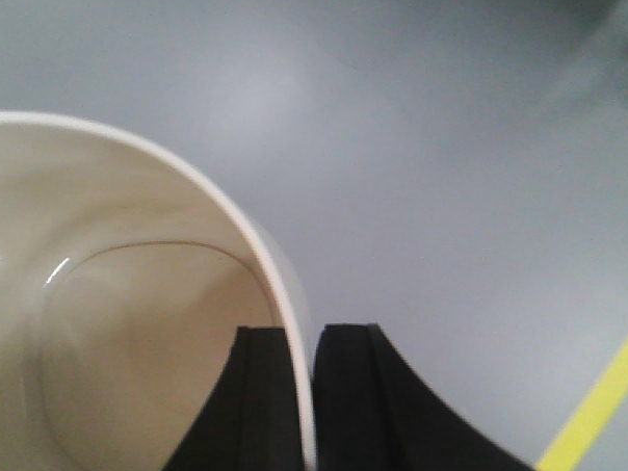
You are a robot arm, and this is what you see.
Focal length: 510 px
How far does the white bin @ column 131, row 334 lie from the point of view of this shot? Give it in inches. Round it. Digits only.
8
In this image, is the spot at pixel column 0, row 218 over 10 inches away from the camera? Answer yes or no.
No.
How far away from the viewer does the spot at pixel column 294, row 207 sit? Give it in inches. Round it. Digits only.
44
